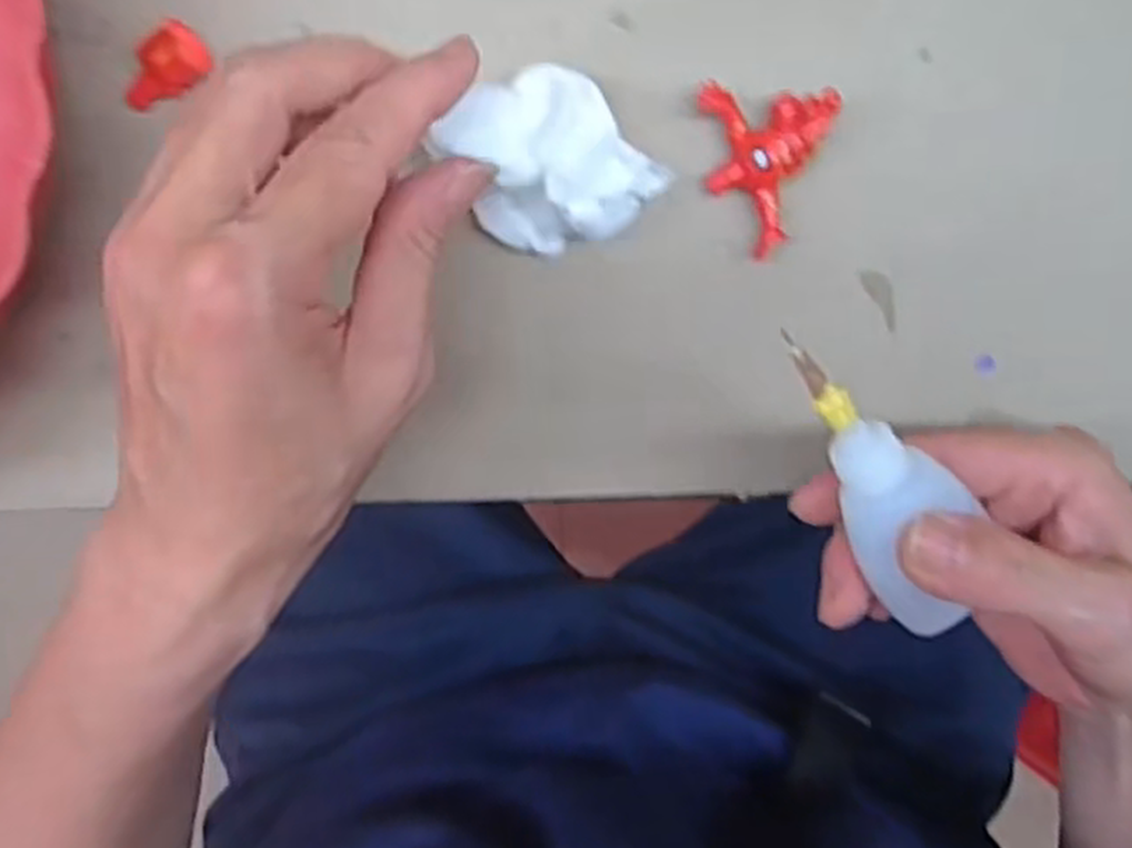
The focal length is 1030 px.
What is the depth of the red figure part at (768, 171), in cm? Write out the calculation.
Endpoints: (770, 101), (770, 256)
True span ~ 4.5 cm
Span in the image = 256 - 101 = 155 px
Depth = focal length * true span / span in the image = 1030 * 4.5 / 155 = 29.9 cm
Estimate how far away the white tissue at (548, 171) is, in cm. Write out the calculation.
Endpoints: (475, 82), (604, 241)
True span ~ 5.8 cm
Span in the image = sqrt((604 - 475)**2 + (241 - 82)**2) = 205 px
Depth = focal length * true span / span in the image = 1030 * 5.8 / 205 = 29.1 cm
